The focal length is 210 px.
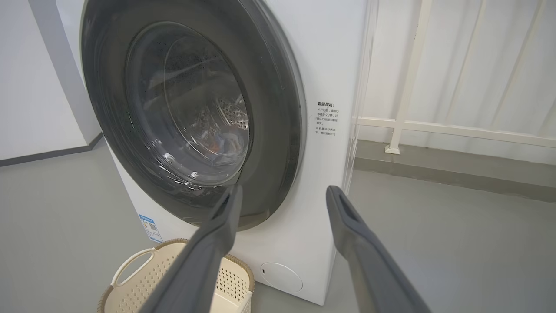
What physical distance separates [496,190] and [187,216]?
1.205 meters

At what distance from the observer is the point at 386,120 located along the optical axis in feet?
3.342

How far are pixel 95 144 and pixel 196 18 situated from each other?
5.045 feet

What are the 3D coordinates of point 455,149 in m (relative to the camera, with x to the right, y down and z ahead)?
(0.900, -0.035, 1.046)

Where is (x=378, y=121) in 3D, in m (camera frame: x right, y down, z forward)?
(0.486, -0.168, 1.015)

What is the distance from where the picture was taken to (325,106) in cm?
28.9

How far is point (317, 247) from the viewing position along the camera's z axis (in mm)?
397

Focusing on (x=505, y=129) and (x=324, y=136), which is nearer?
(x=324, y=136)

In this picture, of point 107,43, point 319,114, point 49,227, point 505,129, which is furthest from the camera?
point 505,129

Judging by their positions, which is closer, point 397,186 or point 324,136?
point 324,136

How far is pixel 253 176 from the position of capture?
34.2 centimetres

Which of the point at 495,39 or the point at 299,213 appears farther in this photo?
the point at 495,39

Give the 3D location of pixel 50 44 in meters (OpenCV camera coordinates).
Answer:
(-1.225, -0.603, 1.042)

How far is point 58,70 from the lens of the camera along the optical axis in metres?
1.073

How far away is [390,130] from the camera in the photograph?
1.070 m

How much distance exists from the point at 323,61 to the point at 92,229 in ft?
3.140

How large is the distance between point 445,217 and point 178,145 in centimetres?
92.7

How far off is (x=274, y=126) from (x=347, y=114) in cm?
10.0

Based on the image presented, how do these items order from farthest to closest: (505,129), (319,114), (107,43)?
(505,129)
(107,43)
(319,114)

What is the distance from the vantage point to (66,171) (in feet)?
3.592

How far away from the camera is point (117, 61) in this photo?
384 millimetres

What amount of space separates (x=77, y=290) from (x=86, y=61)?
59.7 centimetres

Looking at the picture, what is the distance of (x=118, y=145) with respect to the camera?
1.498ft
